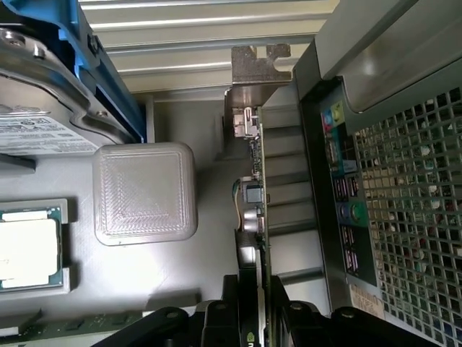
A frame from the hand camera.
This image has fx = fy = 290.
How broad is the grey parts tray?
A: 2.9 centimetres
B: 5.9 centimetres
C: 12.1 centimetres
-> A
distance camera the grey parts tray
A: 14.3 centimetres
B: 8.3 centimetres
-> B
